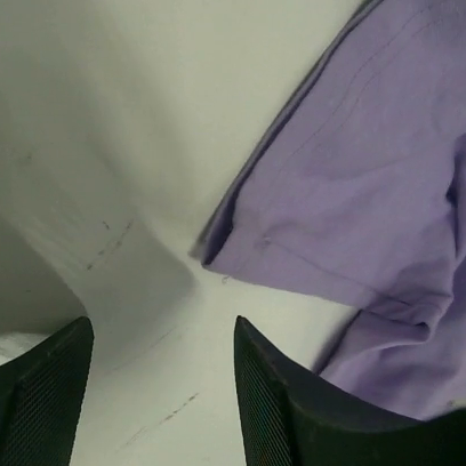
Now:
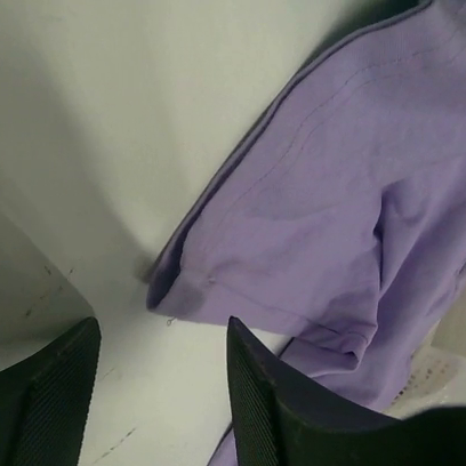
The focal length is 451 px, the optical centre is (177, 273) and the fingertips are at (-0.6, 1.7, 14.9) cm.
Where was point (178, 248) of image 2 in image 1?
[231, 205]
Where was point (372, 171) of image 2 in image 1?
[438, 122]
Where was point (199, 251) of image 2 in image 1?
[252, 209]
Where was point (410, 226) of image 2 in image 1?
out of view
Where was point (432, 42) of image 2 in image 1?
out of view
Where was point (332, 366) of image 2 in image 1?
[403, 337]
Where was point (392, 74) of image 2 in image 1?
[455, 13]
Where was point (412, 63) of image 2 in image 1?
out of view
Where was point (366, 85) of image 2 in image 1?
[426, 28]
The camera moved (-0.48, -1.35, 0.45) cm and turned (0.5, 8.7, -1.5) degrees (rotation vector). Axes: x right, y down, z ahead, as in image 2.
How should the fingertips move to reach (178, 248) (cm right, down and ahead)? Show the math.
Same point in image 1: (231, 205)
Lens distortion: small
Corrected for the turn = (231, 205) rotated by (-0.5, -8.7, 1.5) degrees = (164, 210)
Shift in y = 210 - 248 = -38 px
Pixels from centre = 210 - 273 = -63 px
Depth = (focal length × move down - pixels from centre × move ahead) / shift = (451 × (-1.35) - (-63) × 0.45) / (-38) = (-608.85 - (-28.35)) / (-38) = -580.5 / (-38) = 15.3 cm
Right of the camera = (x - centre x) × depth / focal length = (178 - 177) × 15.3 / 451 = 0.0 cm
Down from the camera = (y - centre y) × depth / focal length = (248 - 273) × 15.3 / 451 = -0.8 cm
From the fingertips = (right, down, depth) - fingertips = (0.0, -0.8, 15.3) - (-0.6, 1.7, 14.9) = (0.6, -2.5, 0.4) cm
Would the fingertips close on that exact spot? no
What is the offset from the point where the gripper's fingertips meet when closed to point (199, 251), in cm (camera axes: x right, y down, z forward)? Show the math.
Same point in image 1: (252, 209)
Lens distortion: small
Corrected for the turn = (252, 209) rotated by (-0.5, -8.7, 1.5) degrees = (184, 215)
Shift in y = 215 - 251 = -36 px
Pixels from centre = 215 - 273 = -58 px
Depth = (focal length × move down - pixels from centre × move ahead) / shift = (451 × (-1.35) - (-58) × 0.45) / (-36) = (-608.85 - (-26.1)) / (-36) = -582.75 / (-36) = 16.2 cm
Right of the camera = (x - centre x) × depth / focal length = (199 - 177) × 16.2 / 451 = 0.8 cm
Down from the camera = (y - centre y) × depth / focal length = (251 - 273) × 16.2 / 451 = -0.8 cm
From the fingertips = (right, down, depth) - fingertips = (0.8, -0.8, 16.2) - (-0.6, 1.7, 14.9) = (1.4, -2.5, 1.3) cm
Would the fingertips close on that exact spot? no
